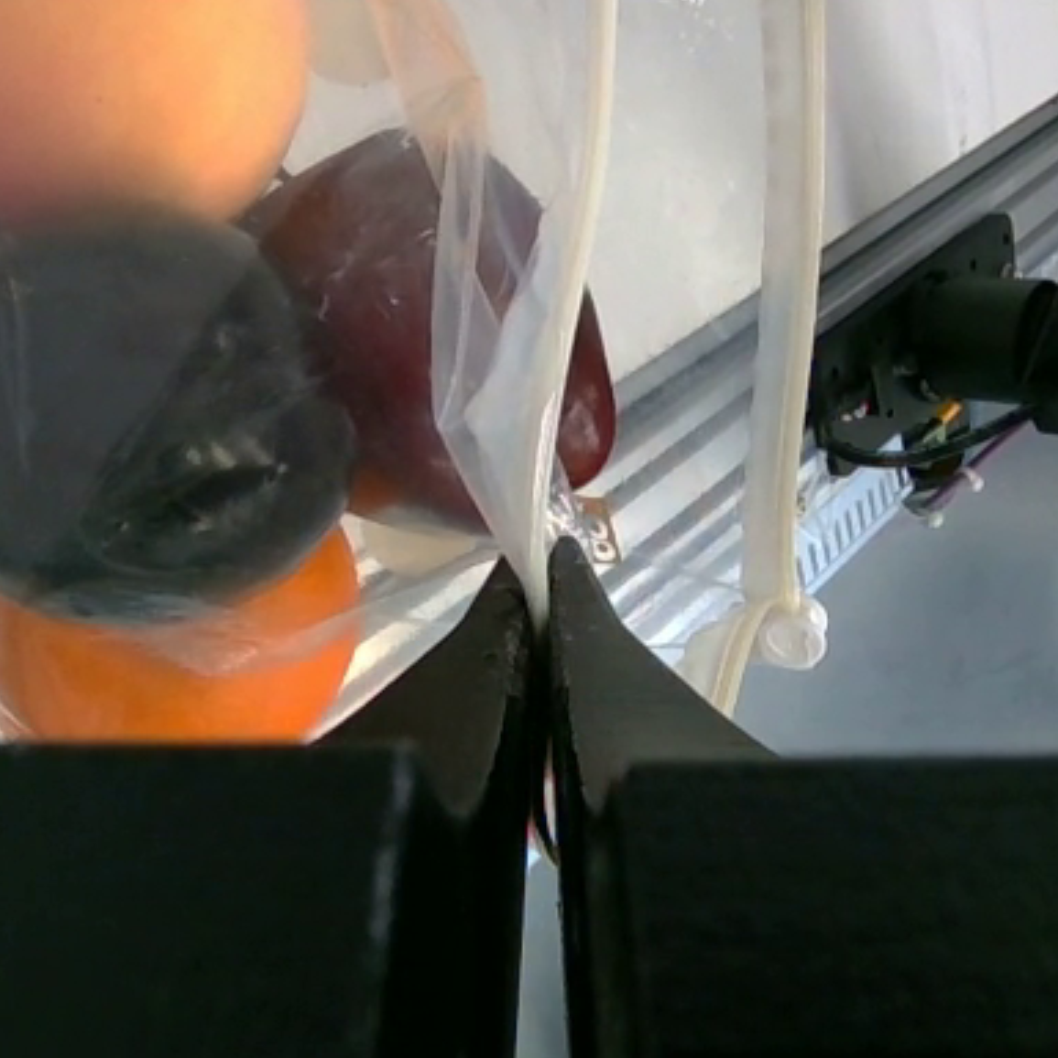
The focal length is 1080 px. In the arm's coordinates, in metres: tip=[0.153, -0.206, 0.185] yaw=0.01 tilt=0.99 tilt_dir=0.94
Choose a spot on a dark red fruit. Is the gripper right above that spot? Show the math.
Dark red fruit: at (350, 229)
Where the gripper would land: (88, 427)
Offset right in the picture ≈ 0.012 m
Offset up in the picture ≈ 0.047 m
Picture right, in the arm's axes = (cos(yaw), sin(yaw)) = (cos(0.01), sin(0.01)) = (1.000, 0.010)
Picture up, in the arm's axes = (-sin(yaw), cos(yaw)) = (-0.010, 1.000)
Move = offset right · picture right + offset up · picture up = 0.012 · (1.000, 0.010) + 0.047 · (-0.010, 1.000) = (0.012, 0.047) m
New position = tip + move = (0.153, -0.206) + (0.012, 0.047) = (0.165, -0.159) m
Distance to move = √(0.012² + 0.047²) = 0.049 m
Lined up (within 0.02 m)? 0.049 ≥ 0.02, so no
